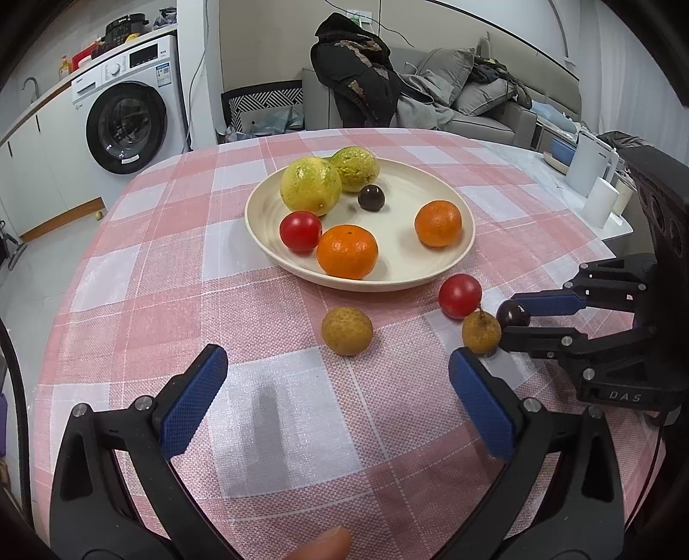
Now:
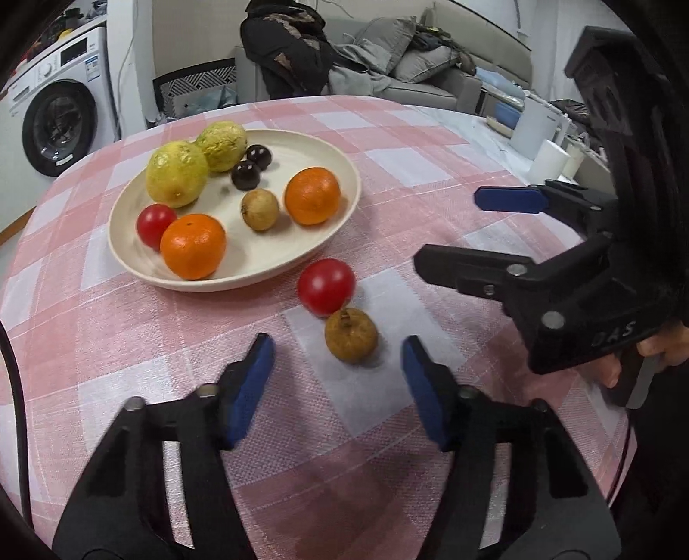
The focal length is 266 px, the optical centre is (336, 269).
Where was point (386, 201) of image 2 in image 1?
[483, 233]
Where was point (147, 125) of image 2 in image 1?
[217, 137]
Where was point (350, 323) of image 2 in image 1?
[486, 321]
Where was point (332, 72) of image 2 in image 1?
[400, 102]
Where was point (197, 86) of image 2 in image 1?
[264, 105]
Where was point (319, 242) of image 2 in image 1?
[457, 260]
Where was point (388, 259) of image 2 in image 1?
[492, 280]
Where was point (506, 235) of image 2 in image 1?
[571, 266]
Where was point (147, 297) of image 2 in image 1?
[290, 293]
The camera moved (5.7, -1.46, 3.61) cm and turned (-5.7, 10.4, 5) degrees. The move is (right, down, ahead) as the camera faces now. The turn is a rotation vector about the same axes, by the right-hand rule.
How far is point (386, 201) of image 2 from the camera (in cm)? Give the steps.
Same point in image 1: (483, 233)
Lens distortion: too large to triangulate
Estimated depth ~ 21.8 cm
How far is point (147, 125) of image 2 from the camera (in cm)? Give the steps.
Same point in image 1: (217, 137)
Lens distortion: too large to triangulate
Estimated depth ~ 87.2 cm
